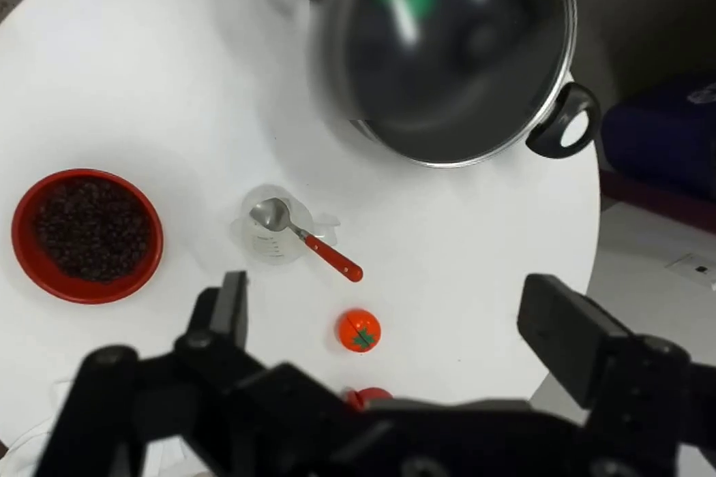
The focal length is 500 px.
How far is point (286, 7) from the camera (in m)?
0.558
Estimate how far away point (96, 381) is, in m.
0.098
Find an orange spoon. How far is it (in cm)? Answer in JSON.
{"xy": [318, 246], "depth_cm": 56.1}
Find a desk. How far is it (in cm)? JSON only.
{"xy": [158, 102], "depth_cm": 57.1}
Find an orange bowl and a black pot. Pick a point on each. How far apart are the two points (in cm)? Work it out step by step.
Orange bowl: at (56, 276), depth ≈ 58.6 cm
Black pot: at (465, 75), depth ≈ 61.2 cm
Difference across the image ≈ 54.6 cm
Depth difference = 61.2 - 58.6 = 2.6 cm
Total distance = √(difference across the image² + depth difference²) = √(54.6² + 2.6²) = 54.7 cm
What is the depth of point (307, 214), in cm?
64.3
